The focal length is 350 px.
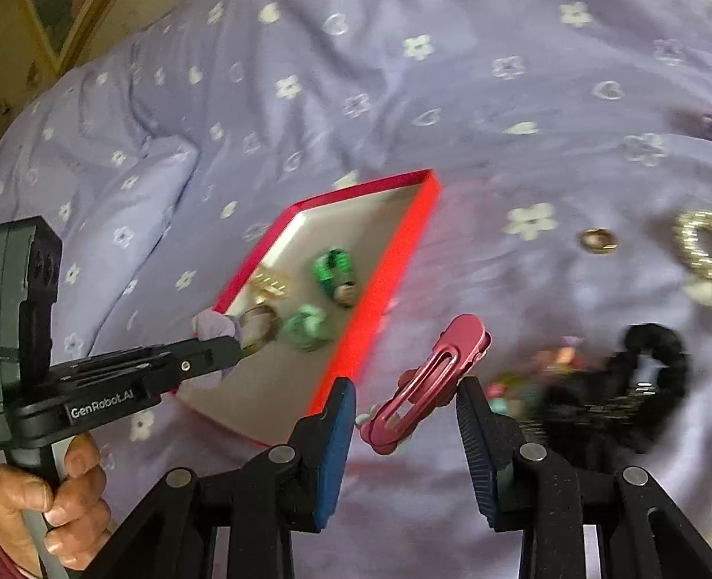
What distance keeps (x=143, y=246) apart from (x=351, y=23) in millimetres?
593

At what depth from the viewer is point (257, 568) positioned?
1.81 inches

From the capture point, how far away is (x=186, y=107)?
26.82 inches

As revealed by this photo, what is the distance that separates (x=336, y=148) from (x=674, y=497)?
0.554 m

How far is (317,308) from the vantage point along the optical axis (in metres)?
0.301

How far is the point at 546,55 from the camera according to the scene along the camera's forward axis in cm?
35.6

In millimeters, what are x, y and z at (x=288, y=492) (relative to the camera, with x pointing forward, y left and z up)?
(72, 17, -47)

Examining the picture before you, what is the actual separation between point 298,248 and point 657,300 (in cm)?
36.4

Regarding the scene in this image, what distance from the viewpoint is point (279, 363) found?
0.290 m

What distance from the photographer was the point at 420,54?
1.452ft

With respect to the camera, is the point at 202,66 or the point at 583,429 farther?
the point at 202,66

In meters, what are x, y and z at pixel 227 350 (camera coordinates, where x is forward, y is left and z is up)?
(0.201, 0.078, -0.036)

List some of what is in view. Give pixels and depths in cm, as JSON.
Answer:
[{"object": "pink hair clip", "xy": [430, 377], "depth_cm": 11.7}, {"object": "purple bedsheet", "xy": [454, 74], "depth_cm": 43.1}]

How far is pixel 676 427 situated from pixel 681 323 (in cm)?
6.7

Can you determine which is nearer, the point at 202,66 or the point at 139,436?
the point at 139,436

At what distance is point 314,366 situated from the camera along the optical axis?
0.265 meters

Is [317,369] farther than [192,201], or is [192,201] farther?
[192,201]

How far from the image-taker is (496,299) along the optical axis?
223 millimetres
